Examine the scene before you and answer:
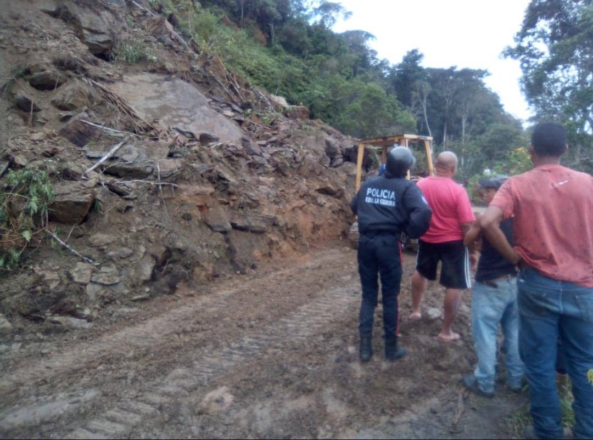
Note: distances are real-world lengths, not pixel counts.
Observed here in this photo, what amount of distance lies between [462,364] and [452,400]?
54 cm

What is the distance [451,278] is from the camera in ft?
14.6

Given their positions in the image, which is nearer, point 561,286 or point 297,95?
point 561,286

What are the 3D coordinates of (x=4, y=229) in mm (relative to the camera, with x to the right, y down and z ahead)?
(-3271, 101, 5848)

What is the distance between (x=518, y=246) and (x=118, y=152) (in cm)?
583

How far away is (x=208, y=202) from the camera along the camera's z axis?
7.72 metres

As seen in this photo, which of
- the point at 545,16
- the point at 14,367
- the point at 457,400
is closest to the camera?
the point at 457,400

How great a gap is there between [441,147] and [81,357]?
2150 cm

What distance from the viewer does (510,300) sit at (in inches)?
153

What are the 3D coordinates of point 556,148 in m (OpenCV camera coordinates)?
(1.64, -0.45, 3.29)

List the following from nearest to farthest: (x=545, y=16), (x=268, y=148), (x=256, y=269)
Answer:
(x=256, y=269), (x=268, y=148), (x=545, y=16)

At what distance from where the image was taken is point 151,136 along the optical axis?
8266 millimetres

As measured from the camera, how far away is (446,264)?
14.7 feet

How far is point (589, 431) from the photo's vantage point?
10.3ft

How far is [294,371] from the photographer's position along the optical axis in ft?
13.8

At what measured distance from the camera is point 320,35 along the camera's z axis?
71.5 feet

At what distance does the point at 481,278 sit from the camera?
3859 millimetres

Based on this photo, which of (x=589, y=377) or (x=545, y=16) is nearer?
(x=589, y=377)

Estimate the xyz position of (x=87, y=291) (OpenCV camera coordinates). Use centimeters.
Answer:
(-231, 79, 576)

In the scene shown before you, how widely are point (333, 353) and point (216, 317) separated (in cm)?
159

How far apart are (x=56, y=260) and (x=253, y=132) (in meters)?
5.41

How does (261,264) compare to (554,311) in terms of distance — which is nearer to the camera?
(554,311)

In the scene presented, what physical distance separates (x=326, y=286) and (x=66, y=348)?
3.20m
